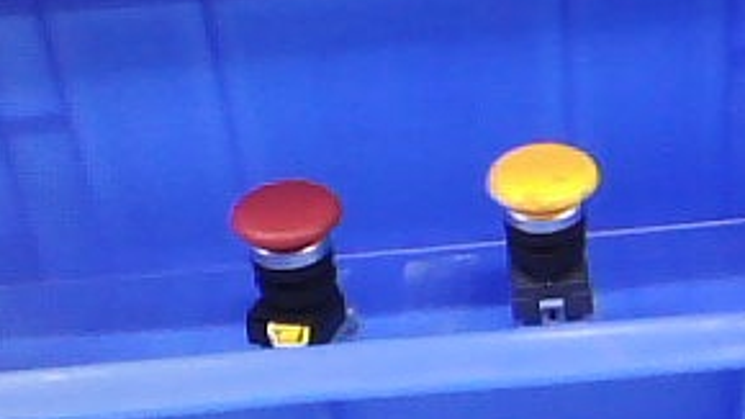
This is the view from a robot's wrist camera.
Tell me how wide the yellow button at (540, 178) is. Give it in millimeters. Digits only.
37
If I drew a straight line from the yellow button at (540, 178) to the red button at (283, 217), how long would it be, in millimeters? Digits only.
89
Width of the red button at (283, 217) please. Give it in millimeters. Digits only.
37
